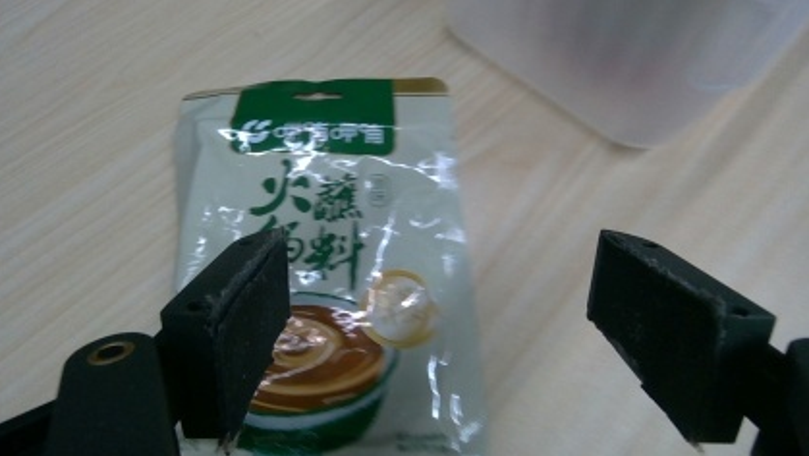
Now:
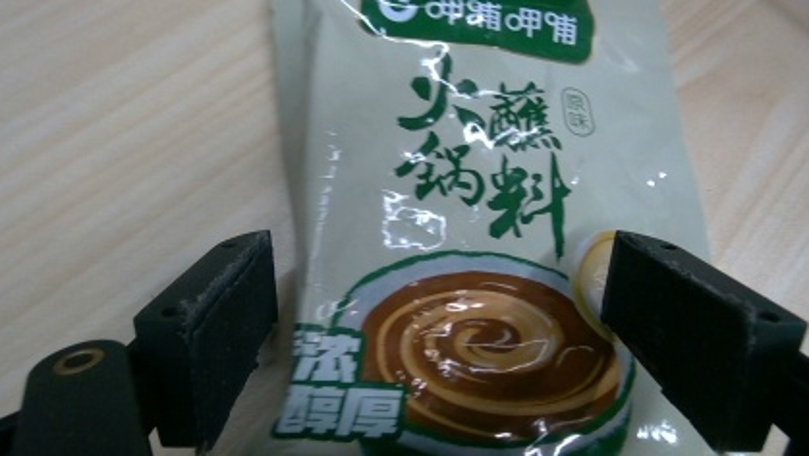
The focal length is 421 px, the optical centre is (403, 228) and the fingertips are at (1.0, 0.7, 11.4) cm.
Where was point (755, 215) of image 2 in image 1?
[510, 250]
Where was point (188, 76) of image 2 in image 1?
[121, 190]
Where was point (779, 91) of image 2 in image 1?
[535, 159]
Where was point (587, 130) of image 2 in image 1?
[384, 202]
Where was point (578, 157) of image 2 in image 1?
[374, 222]
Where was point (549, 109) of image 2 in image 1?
[357, 191]
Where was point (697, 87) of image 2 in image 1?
[477, 161]
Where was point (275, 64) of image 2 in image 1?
[177, 177]
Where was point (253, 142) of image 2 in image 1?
[161, 231]
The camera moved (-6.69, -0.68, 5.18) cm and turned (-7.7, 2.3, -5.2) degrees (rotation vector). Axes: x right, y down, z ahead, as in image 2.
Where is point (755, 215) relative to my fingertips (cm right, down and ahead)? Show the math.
Match in image 1: (510, 250)
Lens distortion: small
With the camera's turn undone = (510, 250) rotated by (7.7, -2.3, 5.2) degrees = (492, 202)
Parallax in x = 492 - 755 = -263 px
Pixels from centre = 492 - 403 = 89 px
Depth = (focal length * move right - pixels from centre * move ahead) / parallax = (421 * (-6.69) - 89 * 5.18) / (-263) = (-2816.49 - 461.02) / (-263) = -3277.51 / (-263) = 12.5 cm
Right of the camera = (x - centre x) * depth / focal length = (755 - 403) * 12.5 / 421 = 10.5 cm
Down from the camera = (y - centre y) * depth / focal length = (215 - 228) * 12.5 / 421 = -0.4 cm
From the fingertips = (right, down, depth) - fingertips = (10.5, -0.4, 12.5) - (1.0, 0.7, 11.4) = (9.5, -1.1, 1.1) cm
Would the fingertips close on that exact spot? no
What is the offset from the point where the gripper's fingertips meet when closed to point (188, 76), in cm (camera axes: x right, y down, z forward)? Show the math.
Match in image 1: (121, 190)
Lens distortion: small
With the camera's turn undone = (121, 190) rotated by (7.7, -2.3, 5.2) degrees = (95, 102)
Parallax in x = 95 - 188 = -93 px
Pixels from centre = 95 - 403 = -308 px
Depth = (focal length * move right - pixels from centre * move ahead) / parallax = (421 * (-6.69) - (-308) * 5.18) / (-93) = (-2816.49 - (-1595.44)) / (-93) = -1221.05 / (-93) = 13.1 cm
Right of the camera = (x - centre x) * depth / focal length = (188 - 403) * 13.1 / 421 = -6.7 cm
Down from the camera = (y - centre y) * depth / focal length = (76 - 228) * 13.1 / 421 = -4.7 cm
From the fingertips = (right, down, depth) - fingertips = (-6.7, -4.7, 13.1) - (1.0, 0.7, 11.4) = (-7.7, -5.4, 1.7) cm
Would the fingertips close on that exact spot? no
